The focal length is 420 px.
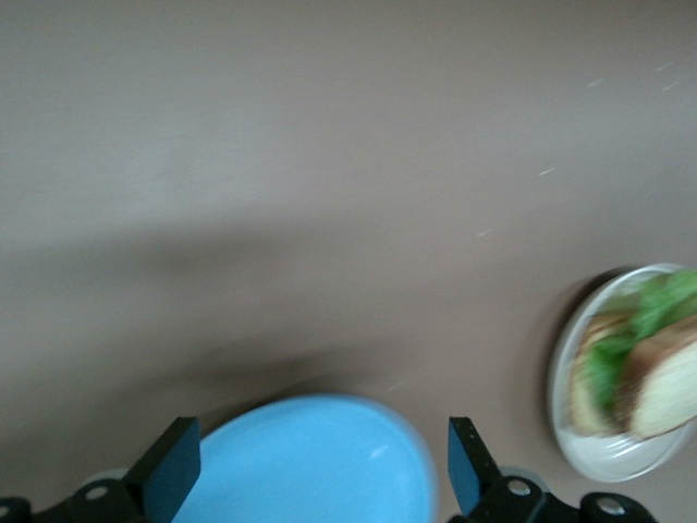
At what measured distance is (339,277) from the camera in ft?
0.955

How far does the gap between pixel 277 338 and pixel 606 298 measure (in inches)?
11.29

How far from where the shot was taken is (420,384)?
12.81 inches

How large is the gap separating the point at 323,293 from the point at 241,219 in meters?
0.074

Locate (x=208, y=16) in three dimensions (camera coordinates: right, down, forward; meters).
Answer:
(-0.083, -0.145, 0.243)

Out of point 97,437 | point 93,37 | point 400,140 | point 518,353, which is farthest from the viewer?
point 518,353

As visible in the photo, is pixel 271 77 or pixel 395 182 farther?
pixel 395 182

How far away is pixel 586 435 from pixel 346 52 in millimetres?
380

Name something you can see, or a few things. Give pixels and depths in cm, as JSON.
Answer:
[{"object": "sandwich", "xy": [664, 381], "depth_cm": 32.9}]

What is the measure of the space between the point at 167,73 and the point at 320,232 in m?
0.129

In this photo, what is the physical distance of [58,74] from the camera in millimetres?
221

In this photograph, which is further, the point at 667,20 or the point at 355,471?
the point at 667,20

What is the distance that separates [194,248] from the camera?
25.6 cm

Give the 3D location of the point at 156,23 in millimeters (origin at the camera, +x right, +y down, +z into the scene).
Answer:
(-110, -136, 234)

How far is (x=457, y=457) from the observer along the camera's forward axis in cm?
13.4

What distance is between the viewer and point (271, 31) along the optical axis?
0.256 meters

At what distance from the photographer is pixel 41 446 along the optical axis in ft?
0.785

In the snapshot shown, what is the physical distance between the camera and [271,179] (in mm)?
267
